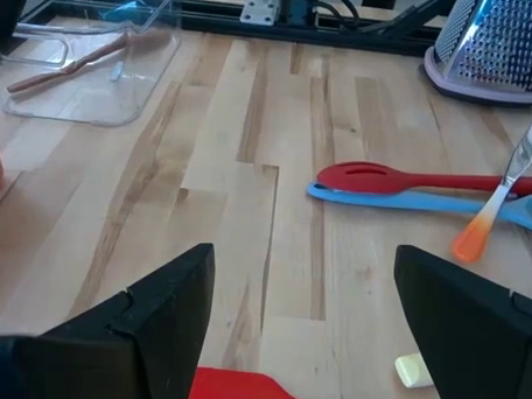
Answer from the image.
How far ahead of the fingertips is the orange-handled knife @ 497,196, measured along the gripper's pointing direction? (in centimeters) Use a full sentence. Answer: The approach-axis offset between the TCP and the orange-handled knife @ 497,196 is 21.8cm.
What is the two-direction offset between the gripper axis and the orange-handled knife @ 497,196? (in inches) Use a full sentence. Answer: To line the gripper up with the orange-handled knife @ 497,196 in its own frame, it should move 7.4in right and 2.4in down.
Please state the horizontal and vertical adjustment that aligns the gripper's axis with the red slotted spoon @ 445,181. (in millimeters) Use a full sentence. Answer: In the end effector's frame, pointing the fingers straight at the red slotted spoon @ 445,181 calls for a shift of 152mm right and 56mm down.
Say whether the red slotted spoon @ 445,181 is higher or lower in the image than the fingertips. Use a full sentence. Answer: In the image, the red slotted spoon @ 445,181 appears higher than the fingertips.
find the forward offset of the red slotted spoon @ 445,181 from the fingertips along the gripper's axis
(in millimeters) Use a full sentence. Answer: Counting only the direction the gripper points, the red slotted spoon @ 445,181 is ahead of the jaw tips by 244mm.
